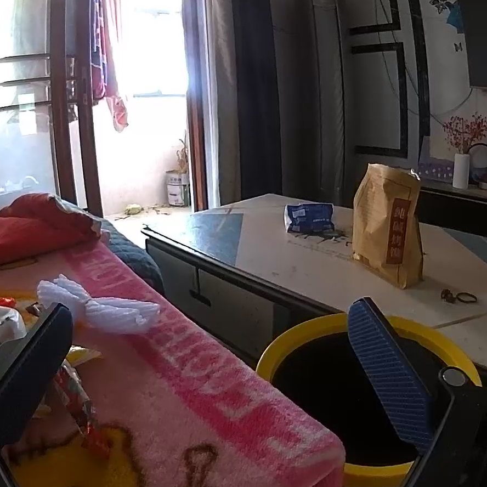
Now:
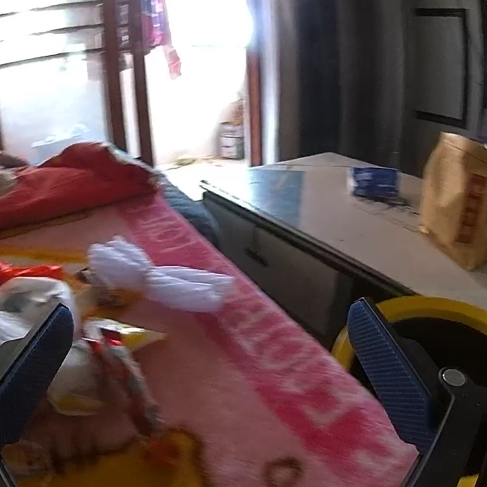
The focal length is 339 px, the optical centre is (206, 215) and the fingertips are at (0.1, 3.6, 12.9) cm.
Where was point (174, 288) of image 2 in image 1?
[108, 314]
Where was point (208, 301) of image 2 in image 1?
[136, 324]
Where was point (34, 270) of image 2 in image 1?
out of view
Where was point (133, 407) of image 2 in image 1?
[74, 406]
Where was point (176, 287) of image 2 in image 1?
[110, 313]
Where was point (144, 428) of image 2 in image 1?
[83, 424]
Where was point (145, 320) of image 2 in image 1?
[84, 343]
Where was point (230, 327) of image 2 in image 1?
[158, 346]
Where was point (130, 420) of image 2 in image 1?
[72, 420]
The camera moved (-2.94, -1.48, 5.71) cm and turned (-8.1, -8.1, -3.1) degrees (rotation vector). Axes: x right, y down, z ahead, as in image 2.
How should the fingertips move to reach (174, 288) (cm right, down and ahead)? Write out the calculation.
In image 1: (108, 314)
Lens distortion: too large to triangulate
Estimated depth ≈ 29.7 cm
Right of the camera = (x - centre x) × depth / focal length = (174 - 206) × 29.7 / 339 = -2.8 cm
Down from the camera = (y - centre y) × depth / focal length = (288 - 215) × 29.7 / 339 = 6.4 cm
Offset = (right, down, depth) - fingertips = (-2.8, 6.4, 29.7) - (0.1, 3.6, 12.9) = (-2.9, 2.8, 16.8) cm
Between the fingers? no
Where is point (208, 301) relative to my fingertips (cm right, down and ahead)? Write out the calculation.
In image 1: (136, 324)
Lens distortion: too large to triangulate
Estimated depth ≈ 28.8 cm
Right of the camera ≈ 0.2 cm
Down from the camera ≈ 7.5 cm
Offset = (right, down, depth) - fingertips = (0.2, 7.5, 28.8) - (0.1, 3.6, 12.9) = (0.1, 3.9, 15.9) cm
Between the fingers? no
